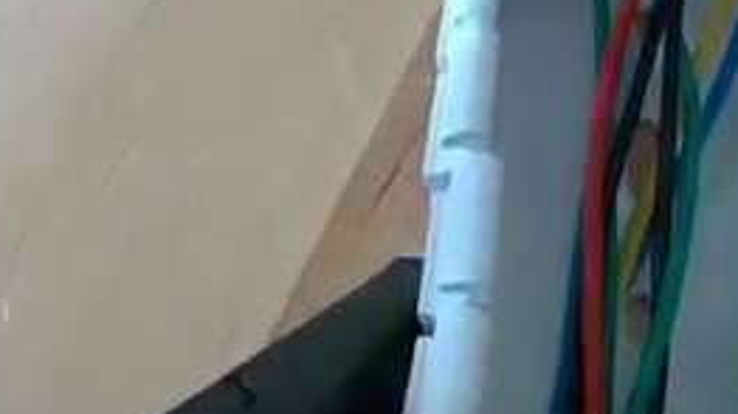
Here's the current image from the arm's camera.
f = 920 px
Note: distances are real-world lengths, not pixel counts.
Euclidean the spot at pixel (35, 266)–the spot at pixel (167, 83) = 1.5 inches.
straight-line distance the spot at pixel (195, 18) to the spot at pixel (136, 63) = 0.5 inches.
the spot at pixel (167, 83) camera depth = 7.1 inches.
